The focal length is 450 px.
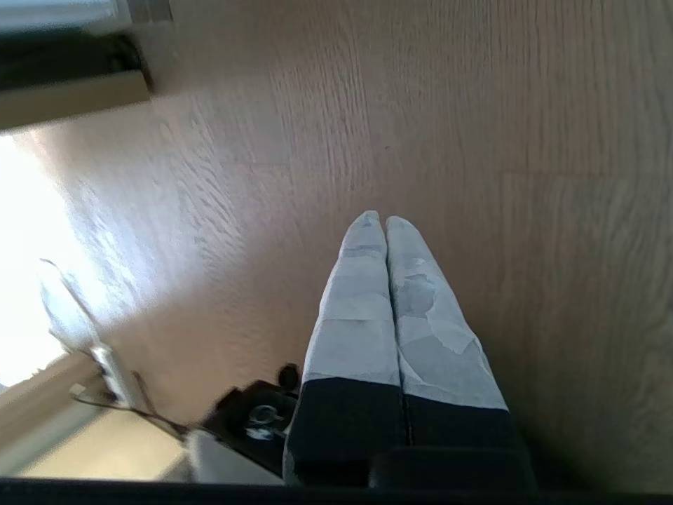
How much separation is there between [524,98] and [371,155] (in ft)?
0.553

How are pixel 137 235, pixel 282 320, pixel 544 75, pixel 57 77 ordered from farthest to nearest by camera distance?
pixel 137 235 > pixel 282 320 > pixel 57 77 > pixel 544 75

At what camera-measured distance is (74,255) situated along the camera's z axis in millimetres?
1190

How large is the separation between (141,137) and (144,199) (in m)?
0.127

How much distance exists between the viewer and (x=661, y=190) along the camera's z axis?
346 mm

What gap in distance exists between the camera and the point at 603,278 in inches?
15.79

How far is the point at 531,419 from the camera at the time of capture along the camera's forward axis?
1.695 ft

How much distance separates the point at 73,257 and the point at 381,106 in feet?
3.513

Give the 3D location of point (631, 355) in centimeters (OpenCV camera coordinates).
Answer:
(27.3, 9.5, 41.4)

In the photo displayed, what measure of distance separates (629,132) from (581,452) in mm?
350

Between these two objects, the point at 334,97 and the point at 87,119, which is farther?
the point at 87,119

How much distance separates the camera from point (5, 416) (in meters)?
1.270

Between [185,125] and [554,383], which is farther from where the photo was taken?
[185,125]

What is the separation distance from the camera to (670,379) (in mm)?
402

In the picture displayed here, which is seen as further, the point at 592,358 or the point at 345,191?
the point at 345,191

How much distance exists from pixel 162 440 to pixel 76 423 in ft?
0.972

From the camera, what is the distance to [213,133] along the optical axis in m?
0.637

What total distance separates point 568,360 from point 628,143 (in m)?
0.223

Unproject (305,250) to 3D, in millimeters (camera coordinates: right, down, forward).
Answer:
(-44, -2, 628)

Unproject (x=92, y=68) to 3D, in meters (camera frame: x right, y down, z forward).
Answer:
(-0.347, -0.261, 0.639)

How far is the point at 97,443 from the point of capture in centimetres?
132.5

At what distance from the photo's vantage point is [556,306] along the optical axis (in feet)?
1.441

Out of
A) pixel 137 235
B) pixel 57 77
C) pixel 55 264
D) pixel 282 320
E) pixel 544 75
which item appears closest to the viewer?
pixel 544 75
